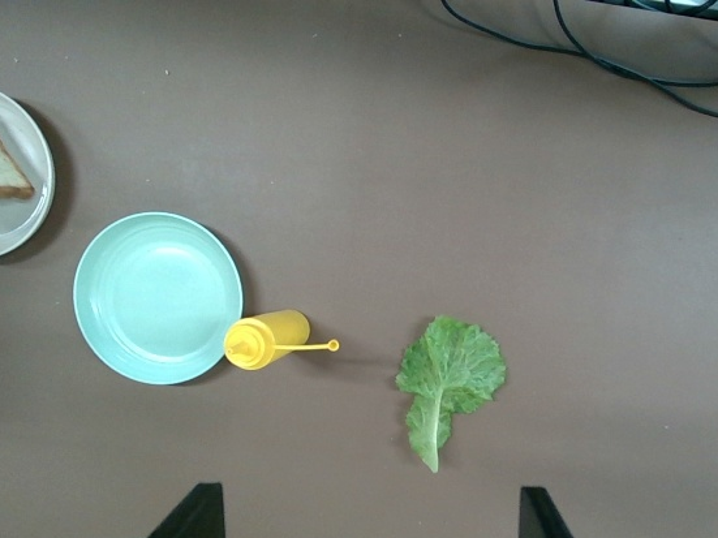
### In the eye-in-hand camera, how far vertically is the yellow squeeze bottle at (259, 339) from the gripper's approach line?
0.005 meters up

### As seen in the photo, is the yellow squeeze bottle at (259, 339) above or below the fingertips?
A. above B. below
A.

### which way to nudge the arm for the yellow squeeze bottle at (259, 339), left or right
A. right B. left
B.

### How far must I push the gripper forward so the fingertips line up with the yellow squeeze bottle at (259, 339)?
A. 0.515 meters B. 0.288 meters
B.

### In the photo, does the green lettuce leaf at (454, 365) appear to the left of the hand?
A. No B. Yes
A.

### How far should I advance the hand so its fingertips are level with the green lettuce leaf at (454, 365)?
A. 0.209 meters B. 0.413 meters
B.

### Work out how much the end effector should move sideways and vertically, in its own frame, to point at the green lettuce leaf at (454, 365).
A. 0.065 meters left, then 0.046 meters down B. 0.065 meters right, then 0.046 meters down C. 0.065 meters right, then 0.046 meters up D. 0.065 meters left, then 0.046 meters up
B.

